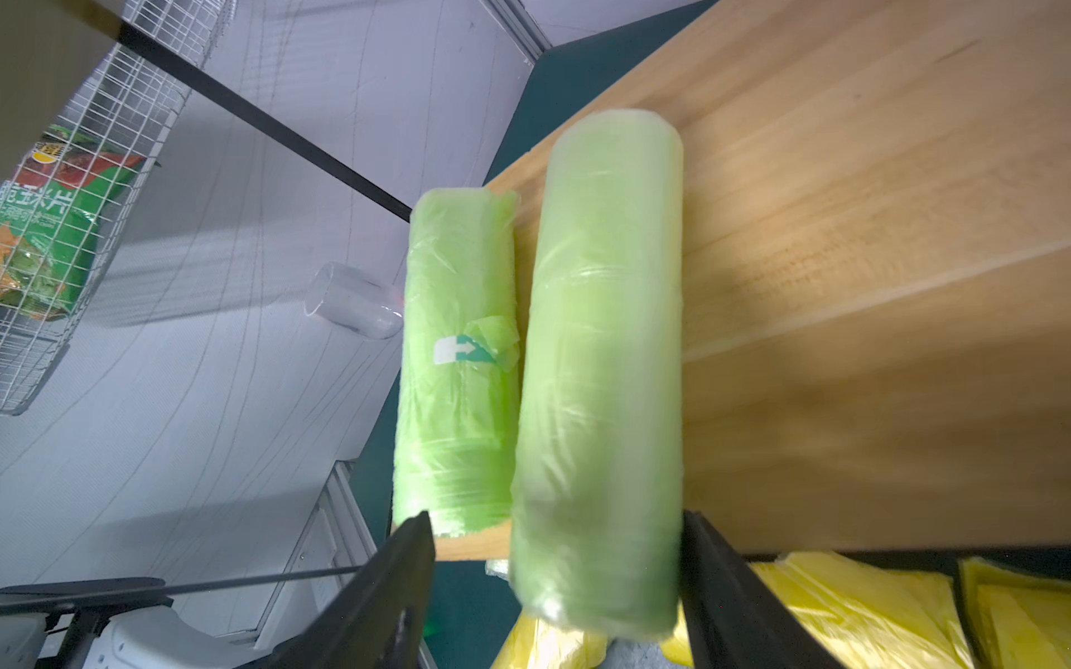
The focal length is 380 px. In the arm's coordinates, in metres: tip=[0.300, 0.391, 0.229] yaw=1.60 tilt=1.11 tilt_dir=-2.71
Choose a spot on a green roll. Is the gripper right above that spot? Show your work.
Green roll: at (600, 470)
Where the gripper would land: (546, 542)
Offset right in the picture ~ 0.017 m
Offset up in the picture ~ 0.014 m
Picture right, in the arm's axes = (cos(yaw), sin(yaw)) = (cos(1.60), sin(1.60)) = (-0.029, 1.000)
Picture up, in the arm's axes = (-sin(yaw), cos(yaw)) = (-1.000, -0.029)
Move = offset right * picture right + offset up * picture up = 0.017 * (-0.029, 1.000) + 0.014 * (-1.000, -0.029) = (-0.014, 0.017) m
Goal = tip + move = (0.300, 0.391) + (-0.014, 0.017) = (0.286, 0.408) m
Length of the move = sqrt((-0.014)**2 + 0.017**2) = 0.022 m
Lined up (within 0.02 m)? 0.022 >= 0.02, so no
